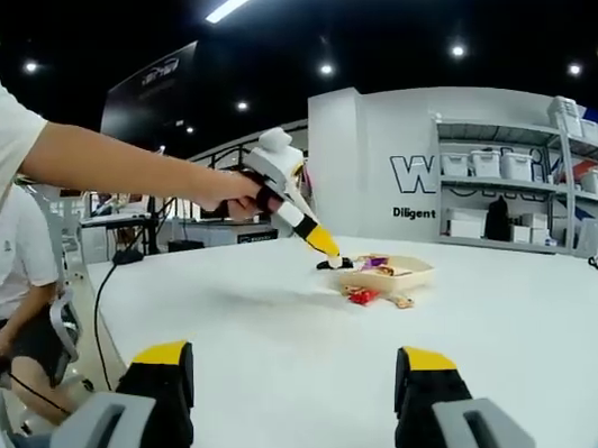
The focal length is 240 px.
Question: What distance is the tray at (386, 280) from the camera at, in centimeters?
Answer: 32.8 cm

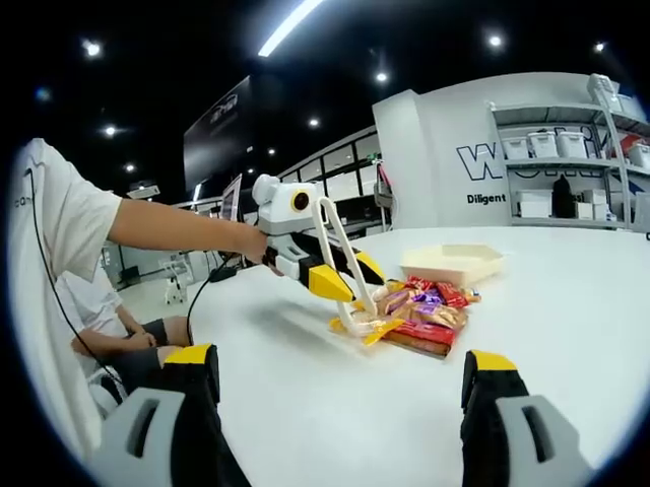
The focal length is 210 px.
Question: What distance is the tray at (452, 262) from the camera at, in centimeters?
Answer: 39.8 cm

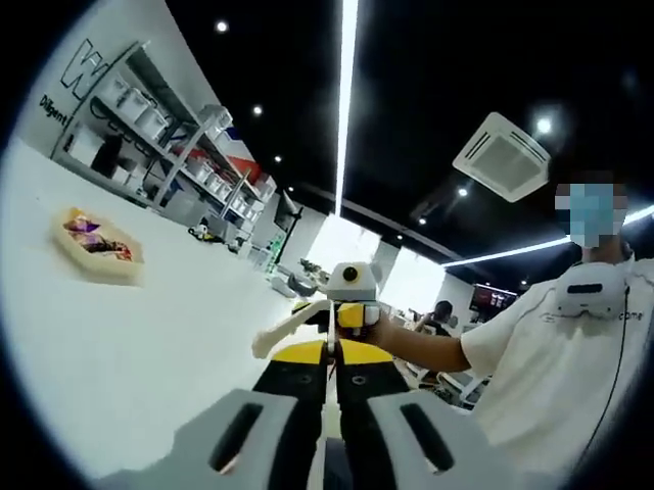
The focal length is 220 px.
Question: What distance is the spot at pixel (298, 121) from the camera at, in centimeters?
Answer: 309.6 cm

